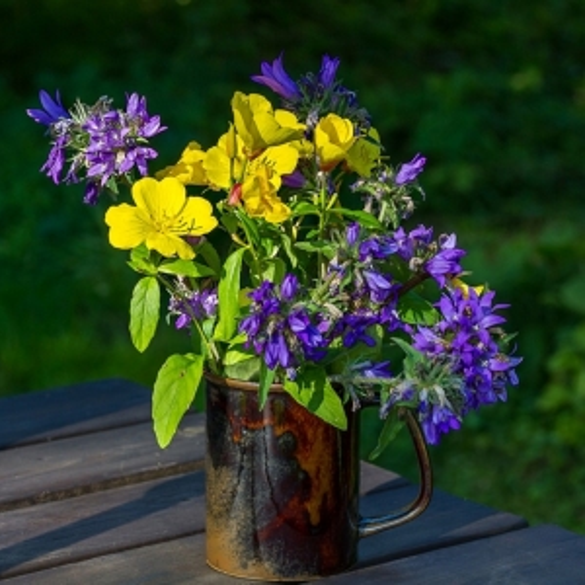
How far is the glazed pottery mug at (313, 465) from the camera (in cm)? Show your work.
Opposite edges: (205, 476), (432, 476)
Real size ≈ 11.4 cm
Size in the image = 432 - 205 = 227 px
Focal length ≈ 2950 px
Distance = focal length · real size / size in the image = 2950 · 11.4 / 227 = 148.1 cm
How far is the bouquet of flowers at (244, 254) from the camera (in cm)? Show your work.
Opposite edges: (271, 61), (435, 443)
Real size ≈ 20.5 cm
Size in the image = √((435 - 271)² + (443 - 61)²) = 416 px
Distance = focal length · real size / size in the image = 2950 · 20.5 / 416 = 145.4 cm
